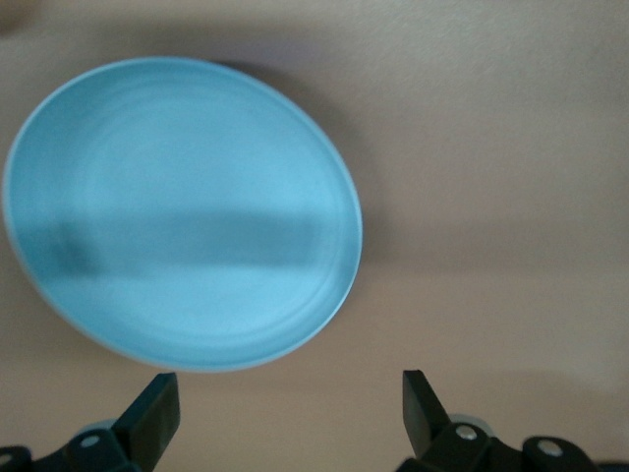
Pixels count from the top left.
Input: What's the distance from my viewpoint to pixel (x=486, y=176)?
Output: The depth of pixel (x=486, y=176) is 232 mm.
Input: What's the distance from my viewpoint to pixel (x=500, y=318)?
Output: The depth of pixel (x=500, y=318) is 284 mm.
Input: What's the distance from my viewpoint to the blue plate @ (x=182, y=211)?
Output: The depth of the blue plate @ (x=182, y=211) is 239 mm.
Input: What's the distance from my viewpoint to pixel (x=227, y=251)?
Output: The depth of pixel (x=227, y=251) is 252 mm.
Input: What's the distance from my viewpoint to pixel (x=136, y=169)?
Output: The depth of pixel (x=136, y=169) is 226 mm.
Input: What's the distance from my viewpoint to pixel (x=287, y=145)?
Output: The depth of pixel (x=287, y=145) is 220 mm.
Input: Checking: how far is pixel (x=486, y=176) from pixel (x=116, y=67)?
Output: The distance separating pixel (x=486, y=176) and pixel (x=116, y=67) is roughly 215 mm.
